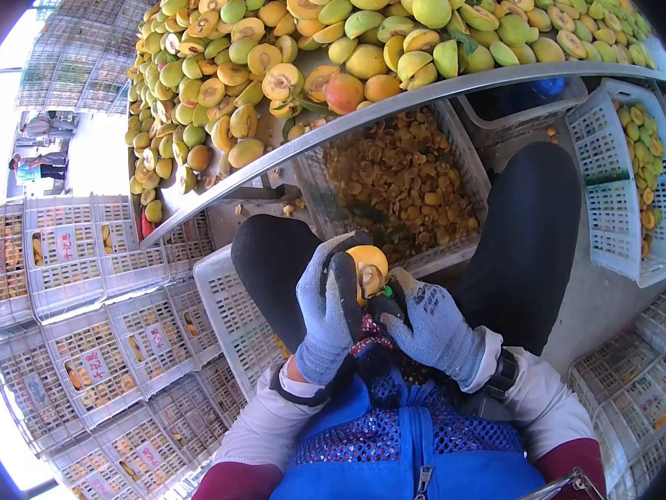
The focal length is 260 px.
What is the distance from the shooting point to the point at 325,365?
25.6 cm

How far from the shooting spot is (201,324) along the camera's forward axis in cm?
91.0

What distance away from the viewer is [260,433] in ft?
0.849

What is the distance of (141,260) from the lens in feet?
2.303

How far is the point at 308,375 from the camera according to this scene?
25.7 centimetres

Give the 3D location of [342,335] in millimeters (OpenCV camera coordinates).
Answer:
(9, 79, 230)

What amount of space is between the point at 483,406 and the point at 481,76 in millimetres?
397

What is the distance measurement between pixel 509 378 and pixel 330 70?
0.482 m

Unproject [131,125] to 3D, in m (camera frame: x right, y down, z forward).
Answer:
(-0.615, -0.383, 0.529)

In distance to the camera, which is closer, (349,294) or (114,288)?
(349,294)

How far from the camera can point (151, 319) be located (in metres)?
0.724

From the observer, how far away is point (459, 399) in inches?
8.87

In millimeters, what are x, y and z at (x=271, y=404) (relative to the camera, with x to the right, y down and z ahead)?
(-76, 190, 268)

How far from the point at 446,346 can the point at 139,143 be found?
0.810 meters

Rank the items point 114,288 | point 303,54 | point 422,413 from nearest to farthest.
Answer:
point 422,413 → point 303,54 → point 114,288

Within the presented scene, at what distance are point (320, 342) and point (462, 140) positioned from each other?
1.424 ft

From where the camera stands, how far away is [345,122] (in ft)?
1.032

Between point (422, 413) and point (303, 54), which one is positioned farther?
point (303, 54)

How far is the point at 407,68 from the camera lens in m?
0.260

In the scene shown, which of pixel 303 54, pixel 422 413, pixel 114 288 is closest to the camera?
pixel 422 413

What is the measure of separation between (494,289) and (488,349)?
4.72 inches

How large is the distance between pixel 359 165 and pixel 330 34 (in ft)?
1.256
